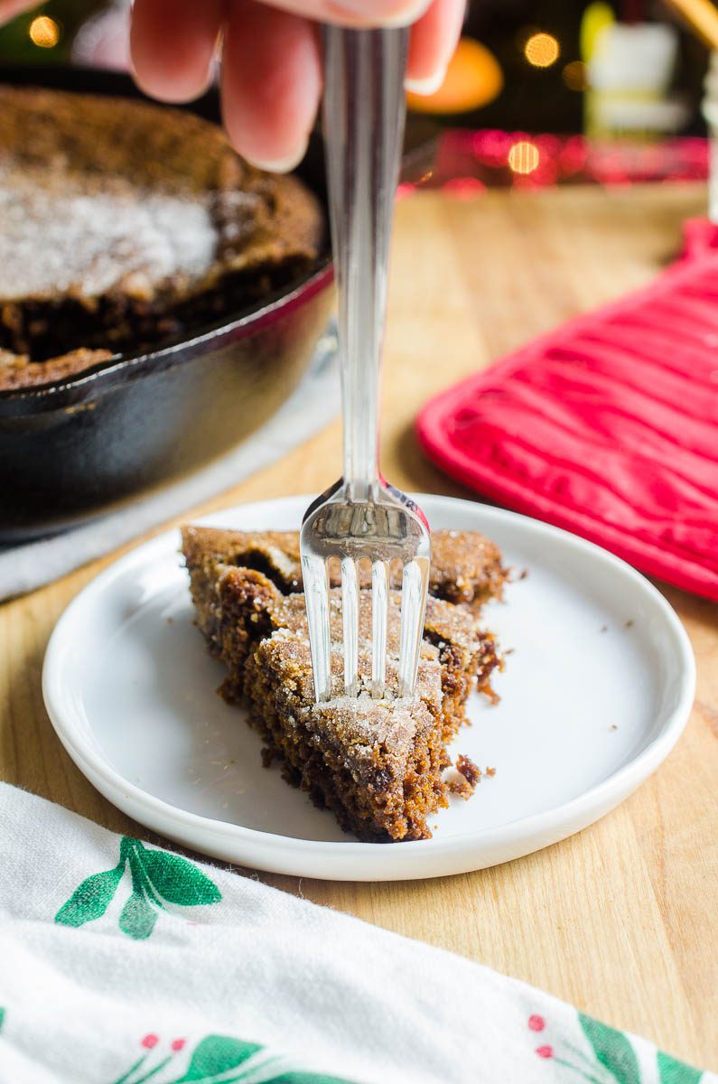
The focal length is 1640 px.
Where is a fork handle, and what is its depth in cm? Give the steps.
Position in the image: (362, 221)
Edge pixels: (359, 498), (366, 32)
Size in pixels = √((366 - 359)² + (498 - 32)²) = 466 px
Real size ≈ 9.4 cm
Distance = focal length × real size / size in pixels = 1640 × 9.4 / 466 = 33.1 cm
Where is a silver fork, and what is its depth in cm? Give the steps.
Position in the image: (360, 347)
Edge pixels: (355, 694), (360, 32)
Size in pixels = √((360 - 355)² + (694 - 32)²) = 662 px
Real size ≈ 14.2 cm
Distance = focal length × real size / size in pixels = 1640 × 14.2 / 662 = 35.2 cm
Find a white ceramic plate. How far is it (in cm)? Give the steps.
Position in the image: (532, 739)
Edge pixels: (54, 723), (689, 696)
Size in pixels = √((689 - 54)² + (723 - 696)²) = 636 px
Real size ≈ 16.5 cm
Distance = focal length × real size / size in pixels = 1640 × 16.5 / 636 = 42.5 cm
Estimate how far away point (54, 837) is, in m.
0.388
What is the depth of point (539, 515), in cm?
51.2
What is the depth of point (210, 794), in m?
0.400
